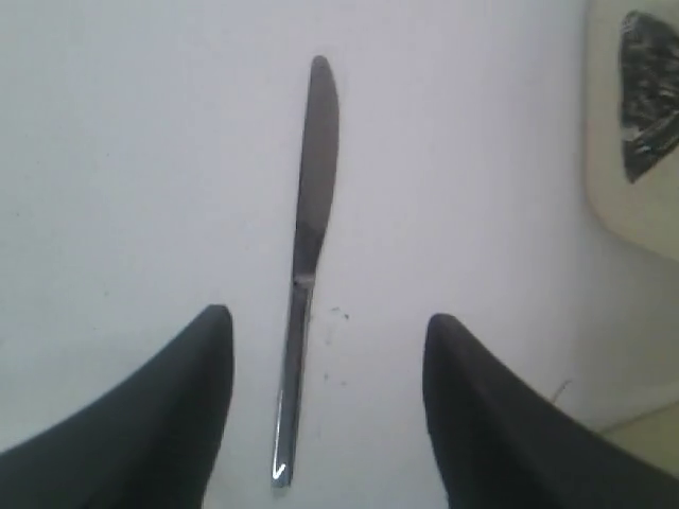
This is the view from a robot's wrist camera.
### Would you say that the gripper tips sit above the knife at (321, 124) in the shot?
no

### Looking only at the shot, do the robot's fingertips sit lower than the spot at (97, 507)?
no

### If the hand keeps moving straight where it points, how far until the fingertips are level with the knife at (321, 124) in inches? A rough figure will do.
5

